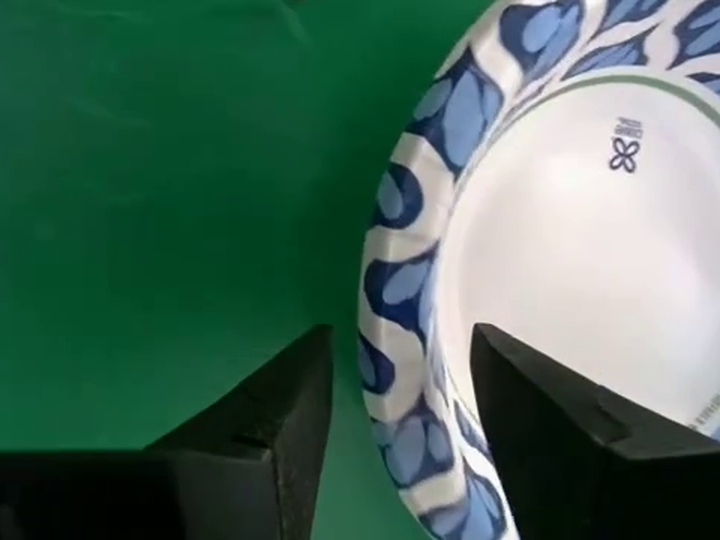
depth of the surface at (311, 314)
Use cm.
14.9 centimetres

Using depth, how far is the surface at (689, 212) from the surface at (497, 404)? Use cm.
11.5 centimetres

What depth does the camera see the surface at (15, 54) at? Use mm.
122 millimetres

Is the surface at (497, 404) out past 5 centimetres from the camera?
yes

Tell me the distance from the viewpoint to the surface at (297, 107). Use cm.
13.8 centimetres

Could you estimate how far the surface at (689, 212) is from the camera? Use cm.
15.8 centimetres

